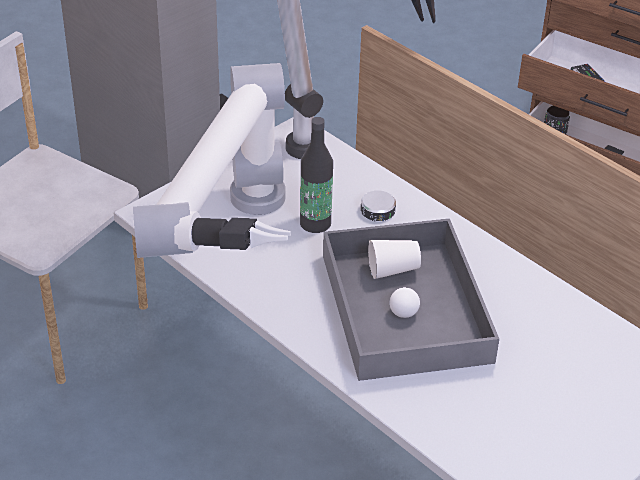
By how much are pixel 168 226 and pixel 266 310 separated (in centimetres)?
39.8

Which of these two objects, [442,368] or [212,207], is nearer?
[442,368]

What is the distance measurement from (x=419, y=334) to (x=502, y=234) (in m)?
0.698

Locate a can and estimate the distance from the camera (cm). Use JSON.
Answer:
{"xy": [378, 206], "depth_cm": 304.6}

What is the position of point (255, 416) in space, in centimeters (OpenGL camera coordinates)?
(-18.5, -50.6, -363.2)

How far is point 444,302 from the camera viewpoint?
2.844 metres

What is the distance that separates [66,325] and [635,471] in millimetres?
1989

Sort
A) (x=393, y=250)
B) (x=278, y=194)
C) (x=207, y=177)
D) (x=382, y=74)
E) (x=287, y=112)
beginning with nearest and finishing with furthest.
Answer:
1. (x=207, y=177)
2. (x=393, y=250)
3. (x=278, y=194)
4. (x=382, y=74)
5. (x=287, y=112)

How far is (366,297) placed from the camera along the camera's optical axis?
2851 millimetres

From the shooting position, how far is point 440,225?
116.30 inches

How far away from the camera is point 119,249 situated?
4166mm

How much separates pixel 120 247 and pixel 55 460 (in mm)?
897

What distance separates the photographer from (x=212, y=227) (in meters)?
2.510

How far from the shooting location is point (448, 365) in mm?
2684

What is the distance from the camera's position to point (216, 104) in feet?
12.991

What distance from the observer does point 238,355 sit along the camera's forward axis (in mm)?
3814

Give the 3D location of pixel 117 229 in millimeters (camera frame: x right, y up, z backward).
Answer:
(-678, 35, -4242)

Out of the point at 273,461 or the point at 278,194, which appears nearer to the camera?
the point at 278,194

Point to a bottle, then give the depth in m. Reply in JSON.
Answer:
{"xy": [316, 182], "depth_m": 2.920}
